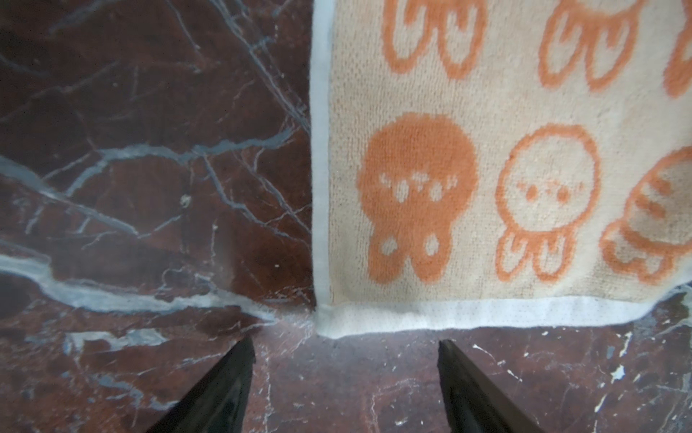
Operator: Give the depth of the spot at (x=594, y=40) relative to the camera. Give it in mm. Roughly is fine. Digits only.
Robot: 92
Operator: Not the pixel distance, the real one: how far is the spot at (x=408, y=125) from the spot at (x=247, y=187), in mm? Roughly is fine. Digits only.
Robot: 64
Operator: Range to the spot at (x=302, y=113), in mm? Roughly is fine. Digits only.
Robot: 86
